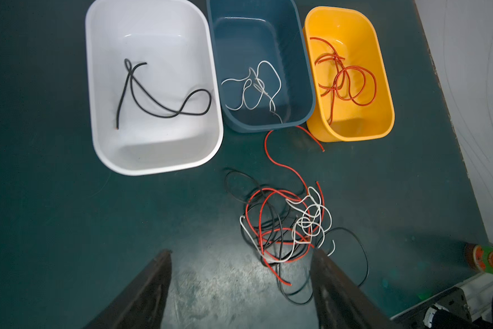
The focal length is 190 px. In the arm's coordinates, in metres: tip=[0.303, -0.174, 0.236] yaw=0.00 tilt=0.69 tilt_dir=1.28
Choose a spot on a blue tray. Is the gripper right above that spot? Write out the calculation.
Blue tray: at (255, 23)
Spot straight below the gripper: (206, 214)
Offset right in the image ≈ 0.090 m
Offset up in the image ≈ 0.350 m
Image right, in the arm's axes = (cos(yaw), sin(yaw)) = (cos(0.00), sin(0.00)) = (1.000, 0.000)
Image up, in the arm's axes = (-sin(yaw), cos(yaw)) = (0.000, 1.000)
Move = offset right × image right + offset up × image up = 0.090 × (1.000, 0.000) + 0.350 × (0.000, 1.000) = (0.090, 0.350) m
Target = tip + move = (0.303, -0.174) + (0.090, 0.350) = (0.393, 0.176) m
Length of the move = √(0.090² + 0.350²) = 0.361 m
Lined up (within 0.02 m)? 0.361 ≥ 0.02, so no
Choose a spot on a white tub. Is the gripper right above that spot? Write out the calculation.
White tub: at (150, 28)
Spot straight below the gripper: (206, 214)
Offset right in the image ≈ -0.101 m
Offset up in the image ≈ 0.288 m
Image right, in the arm's axes = (cos(yaw), sin(yaw)) = (cos(0.00), sin(0.00)) = (1.000, 0.000)
Image up, in the arm's axes = (-sin(yaw), cos(yaw)) = (0.000, 1.000)
Move = offset right × image right + offset up × image up = -0.101 × (1.000, 0.000) + 0.288 × (0.000, 1.000) = (-0.101, 0.288) m
Target = tip + move = (0.303, -0.174) + (-0.101, 0.288) = (0.202, 0.114) m
Length of the move = √((-0.101)² + 0.288²) = 0.305 m
Lined up (within 0.02 m)? 0.305 ≥ 0.02, so no
